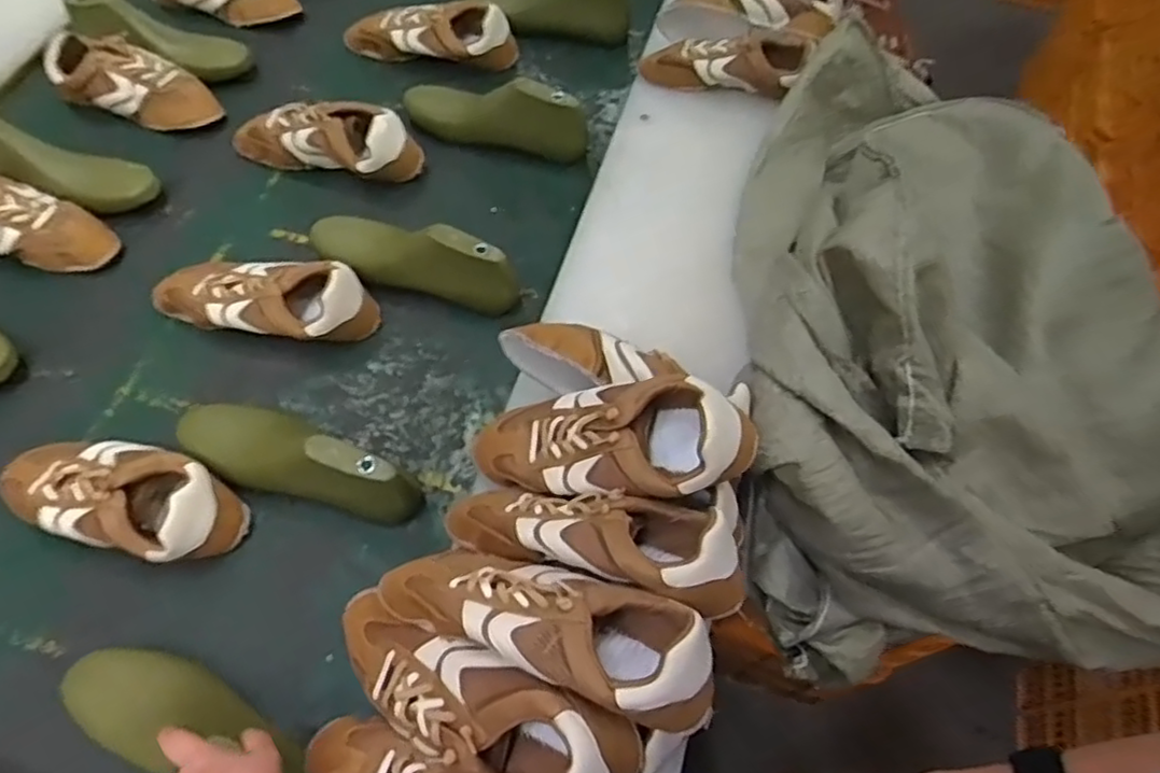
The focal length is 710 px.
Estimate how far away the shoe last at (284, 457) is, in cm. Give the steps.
Edges: (175, 430), (423, 495)
True size across the line of sight ≈ 25.1 cm
Size in pixels = √((423 - 175)² + (495 - 430)²) = 256 px
Distance = focal length · true size / size in pixels = 710 · 25.1 / 256 = 69.6 cm
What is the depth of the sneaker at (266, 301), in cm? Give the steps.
Edges: (153, 301), (376, 302)
True size across the line of sight ≈ 25.2 cm
Size in pixels = √((376 - 153)² + (302 - 301)²) = 223 px
Distance = focal length · true size / size in pixels = 710 · 25.2 / 223 = 80.2 cm
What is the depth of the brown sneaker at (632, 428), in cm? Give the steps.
Edges: (478, 470), (752, 424)
True size across the line of sight ≈ 23.8 cm
Size in pixels = √((752 - 478)² + (470 - 424)²) = 278 px
Distance = focal length · true size / size in pixels = 710 · 23.8 / 278 = 60.8 cm
